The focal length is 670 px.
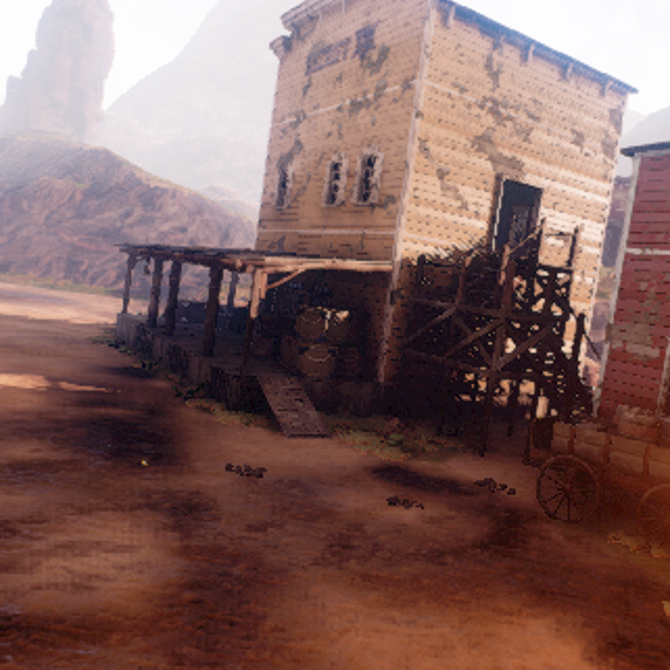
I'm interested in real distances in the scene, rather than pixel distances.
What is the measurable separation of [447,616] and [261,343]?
535 inches

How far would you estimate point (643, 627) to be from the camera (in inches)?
294

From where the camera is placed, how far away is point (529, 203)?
79.9ft

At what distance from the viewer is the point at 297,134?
23949mm

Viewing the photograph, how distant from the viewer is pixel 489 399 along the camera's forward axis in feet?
48.8

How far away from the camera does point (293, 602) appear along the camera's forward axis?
733 cm

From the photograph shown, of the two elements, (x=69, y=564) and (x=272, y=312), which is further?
(x=272, y=312)

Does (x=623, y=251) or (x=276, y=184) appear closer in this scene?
(x=623, y=251)

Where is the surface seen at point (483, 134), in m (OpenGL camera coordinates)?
(4.26, 5.66, -18.51)

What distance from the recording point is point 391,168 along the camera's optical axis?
18288 mm

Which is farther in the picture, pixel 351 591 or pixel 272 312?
pixel 272 312

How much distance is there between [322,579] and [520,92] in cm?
1582

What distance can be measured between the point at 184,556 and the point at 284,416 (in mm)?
7114

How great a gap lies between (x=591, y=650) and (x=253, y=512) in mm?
5053

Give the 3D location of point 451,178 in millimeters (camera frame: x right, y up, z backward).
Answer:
(3314, 4331, -18211)

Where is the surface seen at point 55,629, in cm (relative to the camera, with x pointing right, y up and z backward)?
(-249, -268, -644)

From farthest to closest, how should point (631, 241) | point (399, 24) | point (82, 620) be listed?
point (399, 24)
point (631, 241)
point (82, 620)

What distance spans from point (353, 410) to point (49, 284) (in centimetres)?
3903

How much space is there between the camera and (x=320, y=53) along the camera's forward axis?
22.9 meters

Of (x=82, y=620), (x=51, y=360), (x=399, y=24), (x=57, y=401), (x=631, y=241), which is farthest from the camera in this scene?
(x=51, y=360)

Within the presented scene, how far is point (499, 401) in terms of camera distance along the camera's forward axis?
20.3 meters

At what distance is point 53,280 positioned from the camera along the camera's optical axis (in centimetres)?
5508

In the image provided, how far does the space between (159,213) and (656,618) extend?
57344 mm
